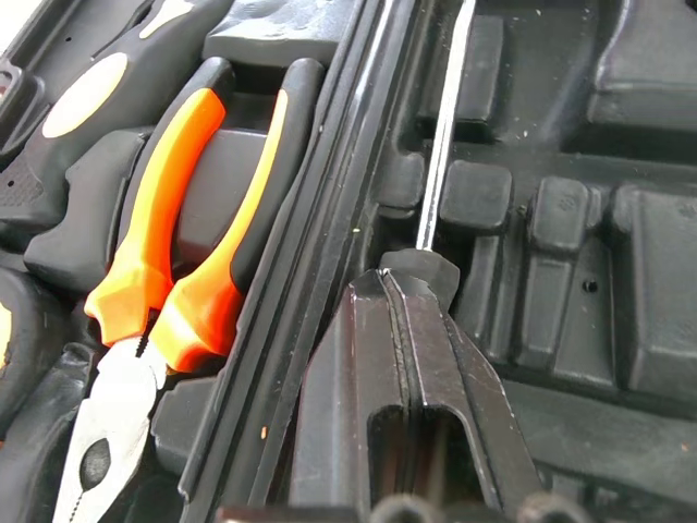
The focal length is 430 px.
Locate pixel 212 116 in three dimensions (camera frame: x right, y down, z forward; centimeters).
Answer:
(-4.3, -4.7, 13.7)

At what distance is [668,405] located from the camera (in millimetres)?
90

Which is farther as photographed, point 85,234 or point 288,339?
point 85,234

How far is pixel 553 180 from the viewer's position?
0.106 m

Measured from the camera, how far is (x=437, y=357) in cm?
6.5

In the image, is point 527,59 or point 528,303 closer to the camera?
point 528,303

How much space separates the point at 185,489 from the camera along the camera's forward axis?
89 mm

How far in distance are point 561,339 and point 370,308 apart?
0.049 m

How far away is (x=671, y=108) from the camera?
108mm

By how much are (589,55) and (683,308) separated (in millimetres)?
75

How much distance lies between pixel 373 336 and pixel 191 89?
11.0 cm

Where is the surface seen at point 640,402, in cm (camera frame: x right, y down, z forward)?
(6.3, 3.1, 9.2)

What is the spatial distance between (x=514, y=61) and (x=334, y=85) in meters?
0.055

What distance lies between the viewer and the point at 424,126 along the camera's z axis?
0.411 ft

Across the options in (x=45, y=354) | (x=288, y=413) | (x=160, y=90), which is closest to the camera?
(x=288, y=413)

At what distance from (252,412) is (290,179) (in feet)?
0.194

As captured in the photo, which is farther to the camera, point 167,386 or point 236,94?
point 236,94

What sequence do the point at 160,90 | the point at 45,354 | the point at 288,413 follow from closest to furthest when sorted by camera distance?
the point at 288,413
the point at 45,354
the point at 160,90

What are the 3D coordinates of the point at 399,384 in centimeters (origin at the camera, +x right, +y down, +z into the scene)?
(0.7, 1.8, 6.1)

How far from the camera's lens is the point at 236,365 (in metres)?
0.097

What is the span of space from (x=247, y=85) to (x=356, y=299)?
99 mm

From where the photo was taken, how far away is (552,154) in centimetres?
12.1

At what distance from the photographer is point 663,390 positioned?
0.290ft
